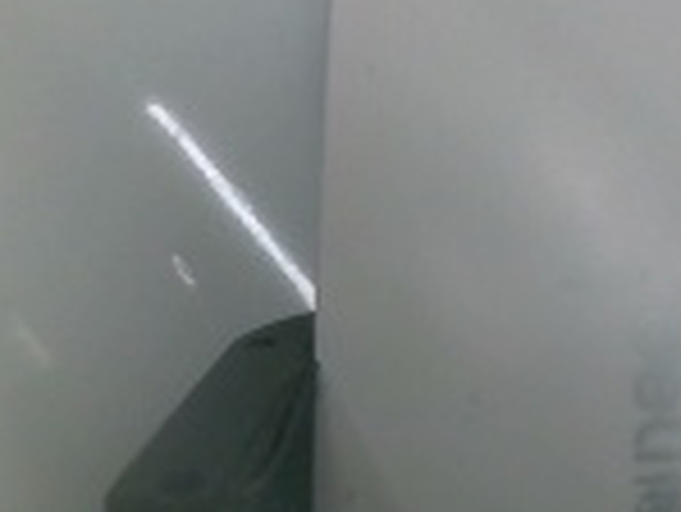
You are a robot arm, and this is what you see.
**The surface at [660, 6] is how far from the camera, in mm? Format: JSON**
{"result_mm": 86}

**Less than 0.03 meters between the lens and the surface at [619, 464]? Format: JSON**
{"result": false}

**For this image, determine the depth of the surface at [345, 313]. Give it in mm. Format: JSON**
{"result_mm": 87}

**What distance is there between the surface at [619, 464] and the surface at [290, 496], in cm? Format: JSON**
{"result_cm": 2.7}

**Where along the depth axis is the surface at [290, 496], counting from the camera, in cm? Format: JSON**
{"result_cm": 8.0}

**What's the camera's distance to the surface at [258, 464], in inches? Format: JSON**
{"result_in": 3.0}

